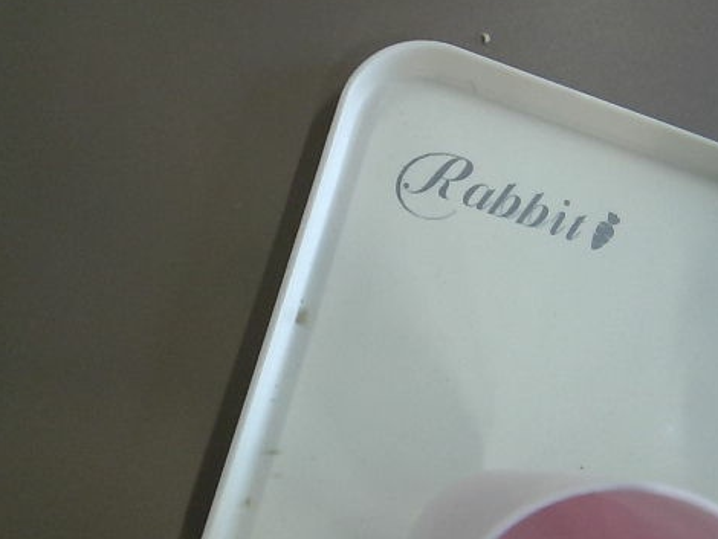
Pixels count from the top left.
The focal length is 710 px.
> Quick one: the spot at (x=34, y=480) or the spot at (x=384, y=203), which is farther out from the camera?
spot at (x=384, y=203)
> From where this photo was taken, how far away is the spot at (x=142, y=336) in m? Leave out the unit.
0.234
> How far is the spot at (x=434, y=251) from where the picture was taken in m? Leave out the unit.
0.257
> Give me the depth of the spot at (x=578, y=38). I need it in m. Leave out the unit.
0.286
> How far does the spot at (x=42, y=448) lie from the point of view of this shot in m? Leave out the unit.
0.223
> How far away from the viewer does the spot at (x=121, y=356) sit in m? Leave out the unit.
0.232
> Please determine how far apart the spot at (x=434, y=251) and the spot at (x=142, y=336) are. I need it in m. Leave out the unit.
0.105
